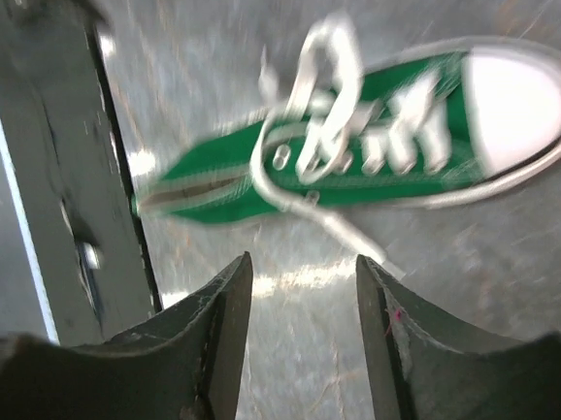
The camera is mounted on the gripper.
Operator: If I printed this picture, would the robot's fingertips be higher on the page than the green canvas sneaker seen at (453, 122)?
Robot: no
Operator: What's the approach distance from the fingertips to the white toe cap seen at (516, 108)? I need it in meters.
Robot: 0.090 m
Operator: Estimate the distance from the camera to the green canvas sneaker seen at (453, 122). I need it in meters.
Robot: 0.205 m
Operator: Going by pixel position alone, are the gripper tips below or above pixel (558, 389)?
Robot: above
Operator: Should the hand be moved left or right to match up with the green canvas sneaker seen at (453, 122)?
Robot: right
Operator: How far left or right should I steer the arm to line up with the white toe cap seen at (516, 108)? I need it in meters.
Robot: right 0.112 m
